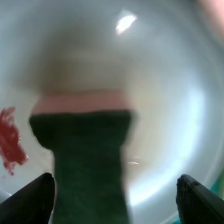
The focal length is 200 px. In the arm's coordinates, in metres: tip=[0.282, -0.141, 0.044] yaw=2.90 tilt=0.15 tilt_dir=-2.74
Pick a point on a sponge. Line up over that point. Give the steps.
Sponge: pixel (87, 162)
Where the gripper would land: (110, 164)
Offset right in the picture ≈ -0.013 m
Offset up in the picture ≈ 0.002 m
Picture right, in the arm's axes = (cos(yaw), sin(yaw)) = (cos(2.90), sin(2.90)) = (-0.971, 0.239)
Picture up, in the arm's axes = (-sin(yaw), cos(yaw)) = (-0.239, -0.971)
Move = offset right · picture right + offset up · picture up = -0.013 · (-0.971, 0.239) + 0.002 · (-0.239, -0.971) = (0.012, -0.005) m
Target = tip + move = (0.282, -0.141) + (0.012, -0.005) = (0.294, -0.146) m
Length of the move = √(0.012² + (-0.005)²) = 0.013 m
Lined up before moving (within 0.02 m)? 0.013 < 0.02, so yes
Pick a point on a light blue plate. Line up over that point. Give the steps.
Light blue plate: pixel (177, 112)
Where the gripper would land: (110, 164)
Offset right in the picture ≈ 0.050 m
Offset up in the picture ≈ 0.016 m
Picture right, in the arm's axes = (cos(yaw), sin(yaw)) = (cos(2.90), sin(2.90)) = (-0.971, 0.239)
Picture up, in the arm's axes = (-sin(yaw), cos(yaw)) = (-0.239, -0.971)
Move = offset right · picture right + offset up · picture up = 0.050 · (-0.971, 0.239) + 0.016 · (-0.239, -0.971) = (-0.052, -0.004) m
Target = tip + move = (0.282, -0.141) + (-0.052, -0.004) = (0.230, -0.145) m
Length of the move = √((-0.052)² + (-0.004)²) = 0.052 m
Lined up before moving (within 0.02 m)? 0.052 ≥ 0.02, so no
